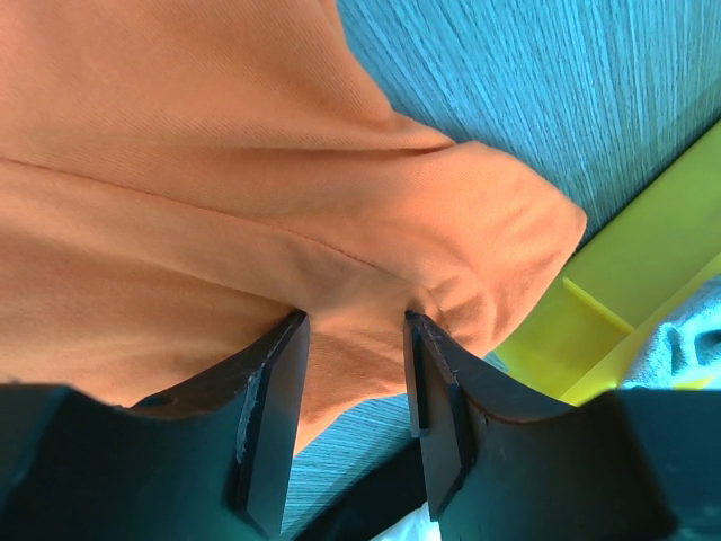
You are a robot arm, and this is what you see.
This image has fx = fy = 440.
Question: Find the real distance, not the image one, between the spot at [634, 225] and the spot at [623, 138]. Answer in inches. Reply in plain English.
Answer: My estimate is 2.0 inches.

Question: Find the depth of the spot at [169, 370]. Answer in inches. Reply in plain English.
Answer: Approximately 5.2 inches.

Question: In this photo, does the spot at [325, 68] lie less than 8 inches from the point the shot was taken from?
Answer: Yes.

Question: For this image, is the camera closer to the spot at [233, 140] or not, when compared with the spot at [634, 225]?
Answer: Yes.

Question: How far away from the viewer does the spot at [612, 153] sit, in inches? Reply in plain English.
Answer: It's roughly 7.6 inches from the lens.

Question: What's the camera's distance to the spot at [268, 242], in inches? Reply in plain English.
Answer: It's roughly 4.8 inches from the lens.

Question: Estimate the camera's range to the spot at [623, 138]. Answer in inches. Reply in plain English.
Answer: That's 7.5 inches.

